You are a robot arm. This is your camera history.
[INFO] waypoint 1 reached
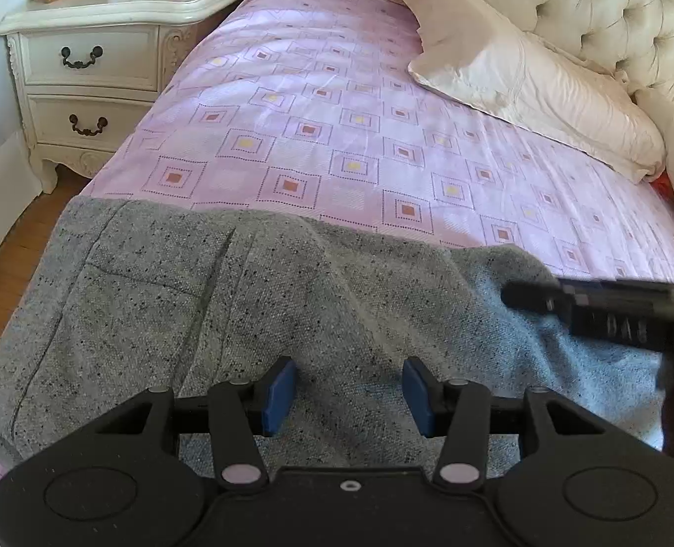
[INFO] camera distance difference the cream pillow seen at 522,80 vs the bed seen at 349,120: 0.14 meters
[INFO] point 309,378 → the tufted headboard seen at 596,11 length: 1.06 meters
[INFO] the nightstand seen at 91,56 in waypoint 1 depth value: 0.51 meters
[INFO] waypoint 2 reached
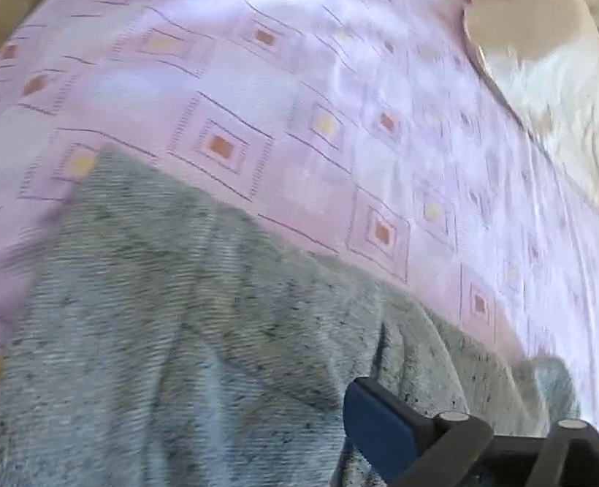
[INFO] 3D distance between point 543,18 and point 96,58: 0.50 meters
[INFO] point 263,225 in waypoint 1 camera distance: 0.17 meters
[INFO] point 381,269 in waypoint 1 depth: 0.16 meters
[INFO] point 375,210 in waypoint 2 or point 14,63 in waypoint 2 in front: point 14,63 in waypoint 2
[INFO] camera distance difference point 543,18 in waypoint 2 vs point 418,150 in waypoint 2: 0.21 meters
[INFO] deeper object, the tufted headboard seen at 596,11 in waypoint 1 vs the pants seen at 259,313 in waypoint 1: the tufted headboard
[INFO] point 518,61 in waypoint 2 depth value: 0.49 meters
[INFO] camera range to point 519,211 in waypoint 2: 0.38 meters
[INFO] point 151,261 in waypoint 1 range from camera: 0.15 meters
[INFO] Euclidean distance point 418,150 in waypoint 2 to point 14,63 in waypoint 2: 0.21 meters
